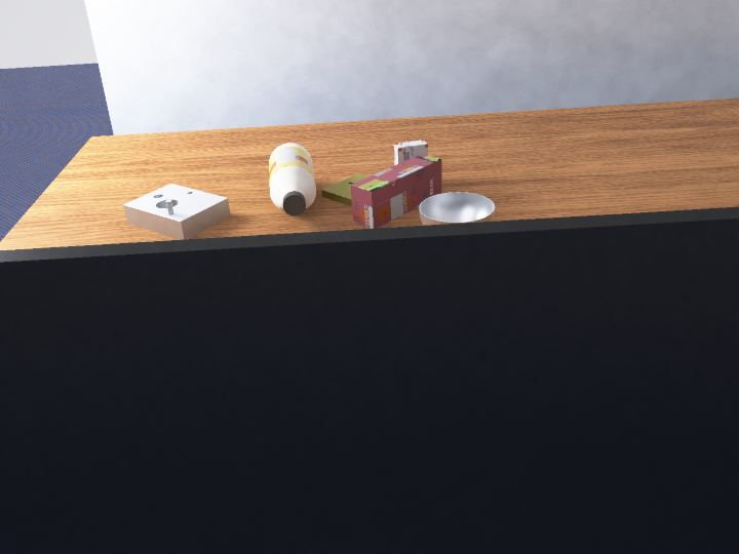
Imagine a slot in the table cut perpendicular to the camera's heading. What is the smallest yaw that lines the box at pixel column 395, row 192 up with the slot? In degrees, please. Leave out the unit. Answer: 46
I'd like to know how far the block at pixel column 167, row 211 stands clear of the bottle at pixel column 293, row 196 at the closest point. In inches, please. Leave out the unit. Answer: 2.3
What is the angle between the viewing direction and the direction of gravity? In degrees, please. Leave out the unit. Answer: 61
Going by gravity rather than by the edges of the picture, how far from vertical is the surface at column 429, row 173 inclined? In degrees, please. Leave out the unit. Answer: 0
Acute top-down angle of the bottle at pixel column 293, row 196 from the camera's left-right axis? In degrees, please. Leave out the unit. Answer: 83
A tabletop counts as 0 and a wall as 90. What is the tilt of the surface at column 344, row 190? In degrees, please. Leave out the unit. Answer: 1
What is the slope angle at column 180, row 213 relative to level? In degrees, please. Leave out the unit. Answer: 0
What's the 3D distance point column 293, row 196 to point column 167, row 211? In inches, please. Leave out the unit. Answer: 6.7
